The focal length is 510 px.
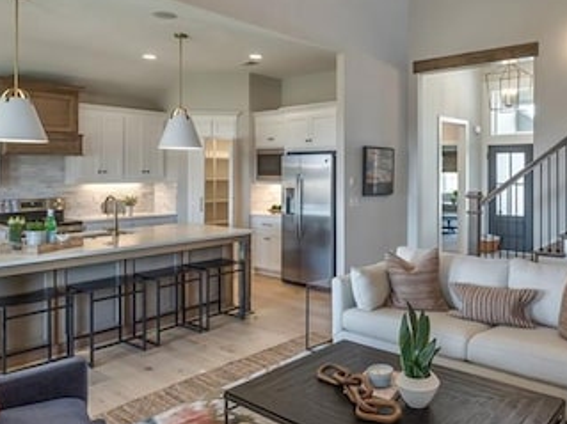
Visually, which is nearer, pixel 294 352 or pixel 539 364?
pixel 539 364

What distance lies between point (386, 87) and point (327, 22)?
4.02 ft

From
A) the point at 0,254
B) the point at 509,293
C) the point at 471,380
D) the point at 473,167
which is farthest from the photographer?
the point at 473,167

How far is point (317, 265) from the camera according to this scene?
6.43m

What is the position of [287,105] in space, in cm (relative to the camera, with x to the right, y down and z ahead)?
(9, -158, 739)

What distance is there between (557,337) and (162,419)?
8.01ft

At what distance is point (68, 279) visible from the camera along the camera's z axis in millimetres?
4647

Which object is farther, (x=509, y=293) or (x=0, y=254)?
(x=0, y=254)

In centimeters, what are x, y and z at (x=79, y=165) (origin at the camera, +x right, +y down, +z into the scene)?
(-258, -66, 721)

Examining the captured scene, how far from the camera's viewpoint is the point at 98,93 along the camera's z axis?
756 centimetres

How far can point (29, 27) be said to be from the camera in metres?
4.98

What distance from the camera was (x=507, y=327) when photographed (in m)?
3.24

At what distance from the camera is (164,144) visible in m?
4.88

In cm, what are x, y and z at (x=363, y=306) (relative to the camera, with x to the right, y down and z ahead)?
(63, 70, 388)

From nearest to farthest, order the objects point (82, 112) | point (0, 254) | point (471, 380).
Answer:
point (471, 380), point (0, 254), point (82, 112)

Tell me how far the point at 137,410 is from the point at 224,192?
4256mm

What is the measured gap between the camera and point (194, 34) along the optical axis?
16.5 feet

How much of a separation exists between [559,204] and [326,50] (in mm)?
3015

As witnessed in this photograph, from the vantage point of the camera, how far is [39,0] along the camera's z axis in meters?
4.18

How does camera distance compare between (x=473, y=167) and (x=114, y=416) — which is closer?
(x=114, y=416)

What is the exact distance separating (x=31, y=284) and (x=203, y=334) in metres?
1.45

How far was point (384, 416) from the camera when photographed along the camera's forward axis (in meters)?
2.23

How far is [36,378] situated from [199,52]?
411cm
